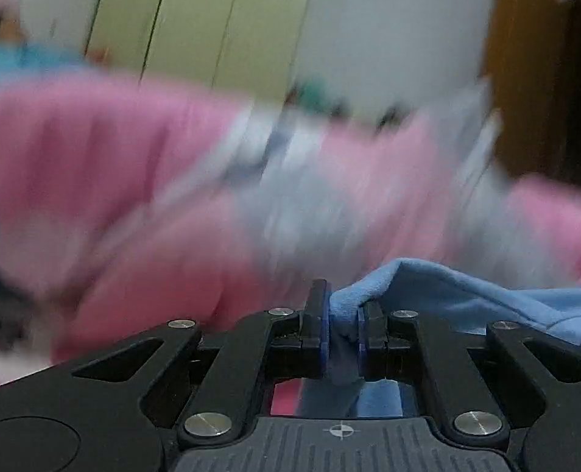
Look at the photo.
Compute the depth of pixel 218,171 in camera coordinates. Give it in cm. 45.6 centimeters
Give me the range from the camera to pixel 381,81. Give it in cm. 240.8 centimeters
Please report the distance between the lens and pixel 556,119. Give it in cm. 233.6 centimeters
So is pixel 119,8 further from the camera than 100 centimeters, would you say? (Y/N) Y
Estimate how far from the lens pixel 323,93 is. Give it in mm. 2414 millimeters
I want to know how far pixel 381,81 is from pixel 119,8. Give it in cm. 147.0 centimeters
